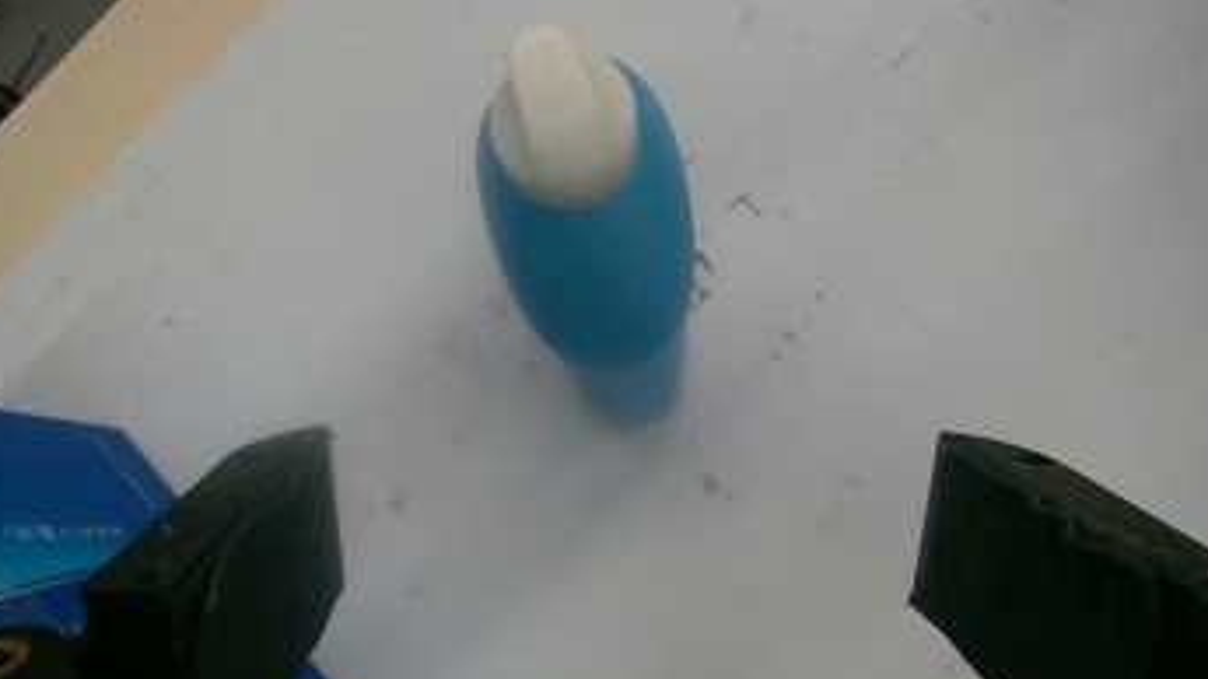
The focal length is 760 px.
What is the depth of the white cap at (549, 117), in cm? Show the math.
Actual span ~ 3.2 cm
Opposite edges: (488, 117), (635, 117)
Span in the image = 635 - 488 = 147 px
Depth = focal length * actual span / span in the image = 760 * 3.2 / 147 = 16.5 cm
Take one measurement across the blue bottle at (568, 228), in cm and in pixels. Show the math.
Actual span ~ 5.0 cm
Opposite edges: (497, 243), (689, 205)
Span in the image = sqrt((689 - 497)**2 + (243 - 205)**2) = 196 px
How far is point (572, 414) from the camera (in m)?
0.351
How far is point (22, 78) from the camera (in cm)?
122.3
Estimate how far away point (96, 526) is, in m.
0.303
